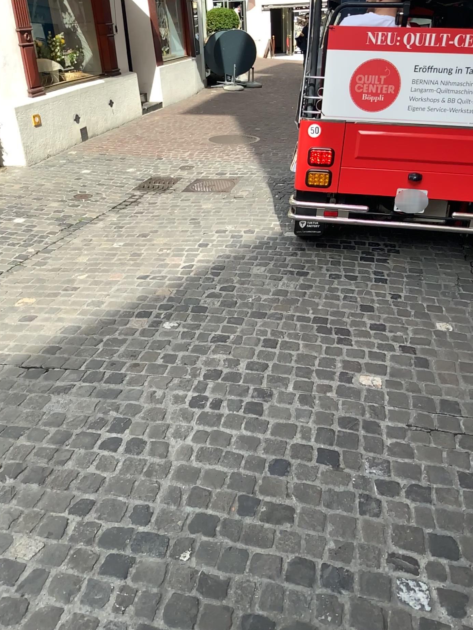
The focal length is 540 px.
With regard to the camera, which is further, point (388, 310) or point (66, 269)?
point (66, 269)

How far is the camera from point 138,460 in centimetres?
203

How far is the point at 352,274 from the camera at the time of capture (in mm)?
3489

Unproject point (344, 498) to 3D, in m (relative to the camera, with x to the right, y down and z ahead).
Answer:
(0.37, 0.63, 1.86)

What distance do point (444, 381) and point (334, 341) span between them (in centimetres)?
57

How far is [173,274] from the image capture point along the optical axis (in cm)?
353

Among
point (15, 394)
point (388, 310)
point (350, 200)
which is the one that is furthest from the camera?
point (350, 200)

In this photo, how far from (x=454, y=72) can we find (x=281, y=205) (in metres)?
1.77

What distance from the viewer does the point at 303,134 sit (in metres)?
3.39

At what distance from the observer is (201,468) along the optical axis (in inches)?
78.4

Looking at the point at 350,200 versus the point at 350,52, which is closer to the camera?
the point at 350,52

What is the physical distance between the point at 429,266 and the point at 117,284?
6.71ft

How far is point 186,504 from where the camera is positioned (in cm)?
184

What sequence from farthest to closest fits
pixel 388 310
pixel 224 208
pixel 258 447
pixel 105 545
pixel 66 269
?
pixel 224 208 > pixel 66 269 > pixel 388 310 > pixel 258 447 > pixel 105 545

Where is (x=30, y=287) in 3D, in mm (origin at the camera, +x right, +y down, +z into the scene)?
(-1342, -181, 3540)

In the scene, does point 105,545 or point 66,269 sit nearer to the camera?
point 105,545

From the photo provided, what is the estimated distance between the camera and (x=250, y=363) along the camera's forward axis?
8.49ft

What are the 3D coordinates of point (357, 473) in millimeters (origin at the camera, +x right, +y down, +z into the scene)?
(438, 573, 1969)

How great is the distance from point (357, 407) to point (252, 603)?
1.00 m

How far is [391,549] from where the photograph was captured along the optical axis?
169 cm

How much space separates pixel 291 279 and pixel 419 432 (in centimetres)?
148

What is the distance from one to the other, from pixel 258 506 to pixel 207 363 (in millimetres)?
889

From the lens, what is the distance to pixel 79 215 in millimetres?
4913
